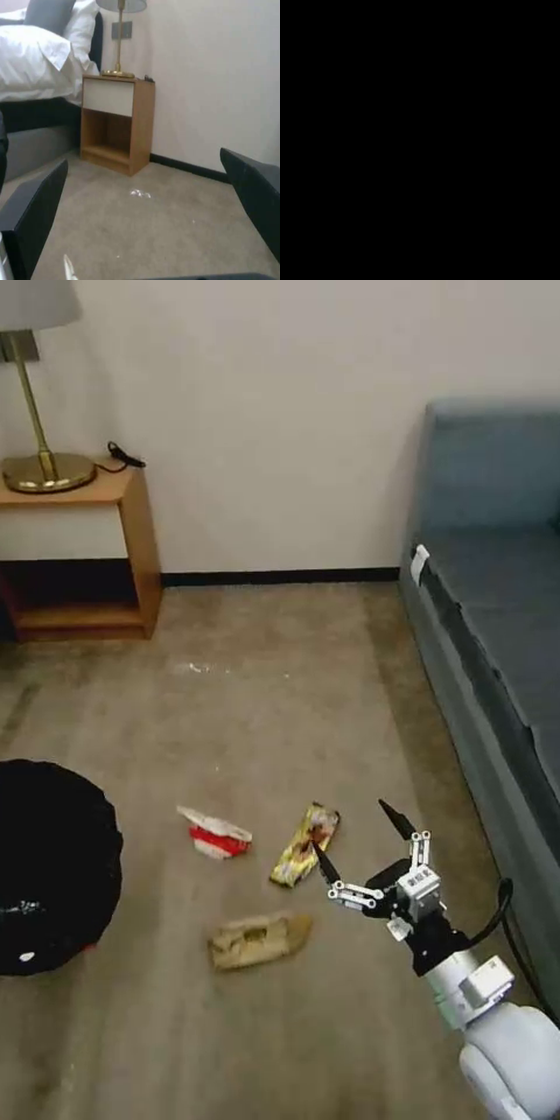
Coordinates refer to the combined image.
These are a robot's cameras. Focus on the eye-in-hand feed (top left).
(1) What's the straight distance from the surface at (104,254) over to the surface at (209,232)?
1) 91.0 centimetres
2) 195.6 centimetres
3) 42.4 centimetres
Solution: 3)
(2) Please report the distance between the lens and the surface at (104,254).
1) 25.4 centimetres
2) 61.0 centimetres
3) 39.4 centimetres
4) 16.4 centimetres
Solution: 2)
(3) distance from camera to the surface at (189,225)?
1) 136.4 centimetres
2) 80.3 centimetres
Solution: 2)
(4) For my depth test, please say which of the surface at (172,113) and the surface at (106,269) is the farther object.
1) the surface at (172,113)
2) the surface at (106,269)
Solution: 1)
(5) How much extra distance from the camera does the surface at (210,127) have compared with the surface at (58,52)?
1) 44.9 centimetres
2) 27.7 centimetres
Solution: 2)
